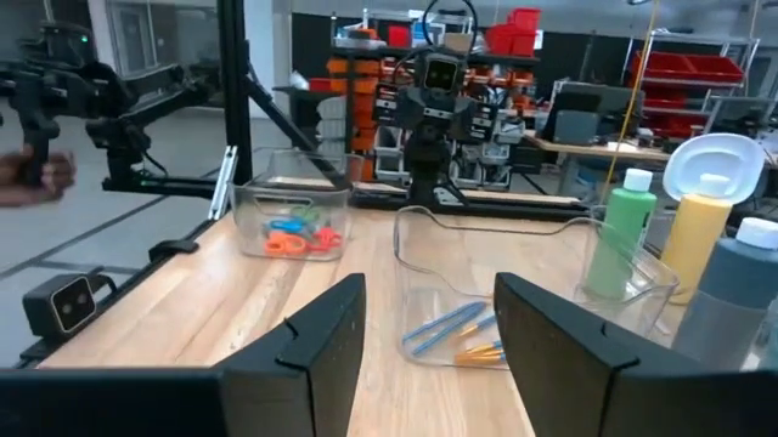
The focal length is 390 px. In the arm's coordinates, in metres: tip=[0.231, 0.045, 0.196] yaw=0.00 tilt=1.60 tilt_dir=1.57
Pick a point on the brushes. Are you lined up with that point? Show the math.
Brushes: at (456, 334)
Spot straight below the gripper: below the picture
Error right in the picture ≈ 0.068 m
Error up in the picture ≈ 0.263 m
Picture right, in the arm's axes = (cos(yaw), sin(yaw)) = (cos(0.00), sin(0.00)) = (1.000, 0.000)
Picture up, in the arm's axes = (-sin(yaw), cos(yaw)) = (0.000, 1.000)
Move = error right · picture right + error up · picture up = 0.068 · (1.000, 0.000) + 0.263 · (0.000, 1.000) = (0.068, 0.263) m
New position = tip + move = (0.231, 0.045) + (0.068, 0.263) = (0.299, 0.308) m
Distance to move = √(0.068² + 0.263²) = 0.272 m
Lined up (within 0.02 m)? 0.272 ≥ 0.02, so no
